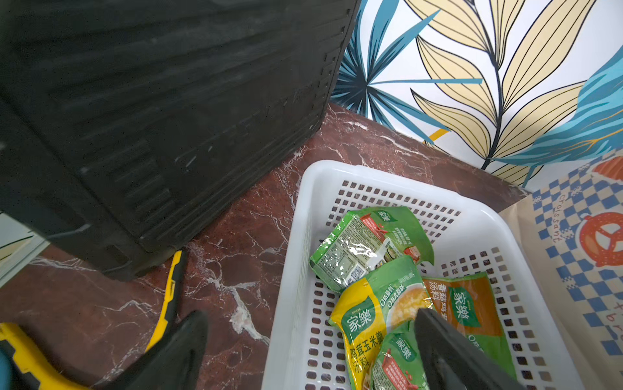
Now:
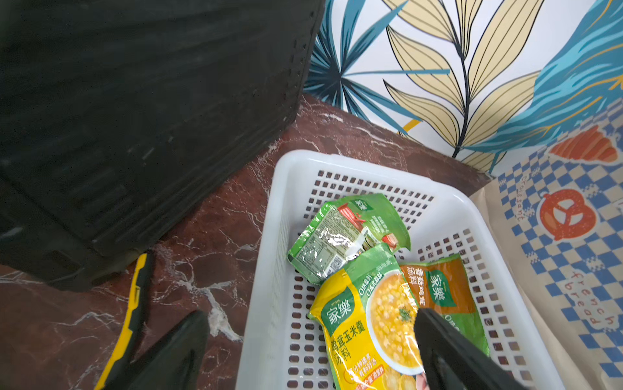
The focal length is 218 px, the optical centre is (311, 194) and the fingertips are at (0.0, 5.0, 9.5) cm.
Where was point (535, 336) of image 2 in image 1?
[570, 368]
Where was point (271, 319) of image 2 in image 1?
[294, 323]
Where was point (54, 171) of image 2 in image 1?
[117, 177]
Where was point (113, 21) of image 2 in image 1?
[174, 50]
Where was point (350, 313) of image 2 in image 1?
[370, 322]
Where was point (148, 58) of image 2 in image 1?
[198, 79]
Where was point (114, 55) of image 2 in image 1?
[172, 78]
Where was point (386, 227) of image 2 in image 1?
[409, 240]
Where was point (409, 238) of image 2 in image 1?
[433, 252]
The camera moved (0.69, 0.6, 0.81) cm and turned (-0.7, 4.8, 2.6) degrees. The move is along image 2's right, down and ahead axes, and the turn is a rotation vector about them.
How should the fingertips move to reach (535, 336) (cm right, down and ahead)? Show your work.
Match in image 1: (570, 368)
Lens distortion: small
Without the rotation = (570, 368) rotated by (0.7, -4.8, -2.6) degrees = (534, 338)
Shift in y = 338 - 336 = 2 px, too small to triangulate
Depth: about 20.4 cm
Right of the camera: about 21.1 cm
Down from the camera: about 12.5 cm
Offset = (right, down, depth) - fingertips = (21.1, 12.5, 20.4) - (0.0, 5.0, 9.5) = (21.1, 7.5, 10.9) cm
Would the fingertips close on that exact spot? no
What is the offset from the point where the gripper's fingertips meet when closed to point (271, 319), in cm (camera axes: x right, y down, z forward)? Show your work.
Match in image 1: (294, 323)
Lens distortion: small, but non-square pixels can throw off triangulation
Depth: about 16.1 cm
Right of the camera: about -2.9 cm
Down from the camera: about 8.7 cm
Offset = (right, down, depth) - fingertips = (-2.9, 8.7, 16.1) - (0.0, 5.0, 9.5) = (-2.9, 3.7, 6.6) cm
Would the fingertips close on that exact spot? no
